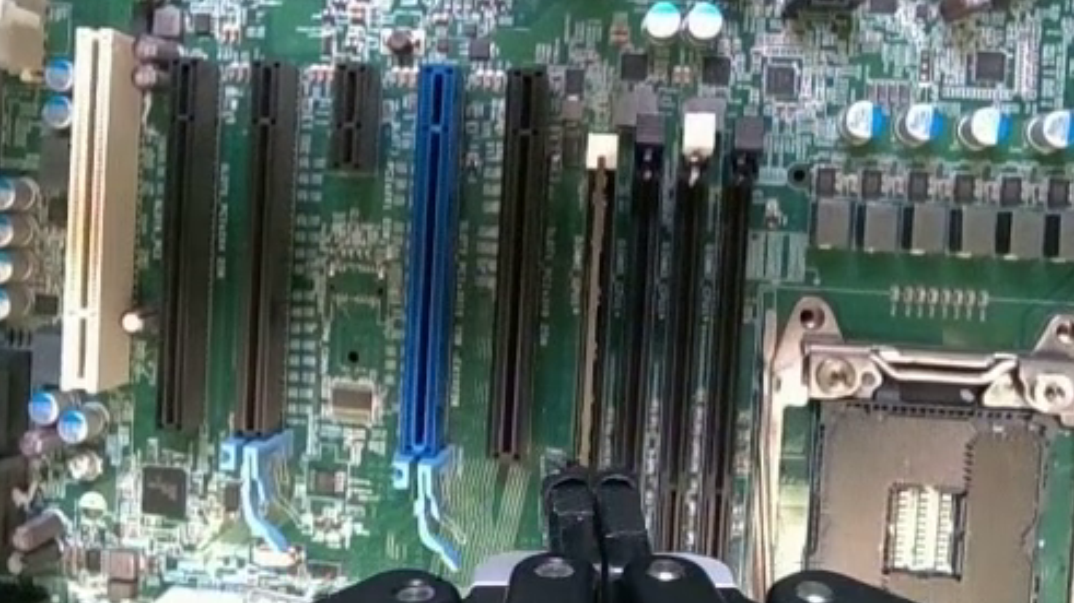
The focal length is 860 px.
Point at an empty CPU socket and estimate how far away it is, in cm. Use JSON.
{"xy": [928, 490], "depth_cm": 19.4}
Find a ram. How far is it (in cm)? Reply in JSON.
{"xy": [593, 315], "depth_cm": 19.6}
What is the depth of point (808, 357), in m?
0.19
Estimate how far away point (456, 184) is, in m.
0.20
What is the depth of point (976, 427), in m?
0.19
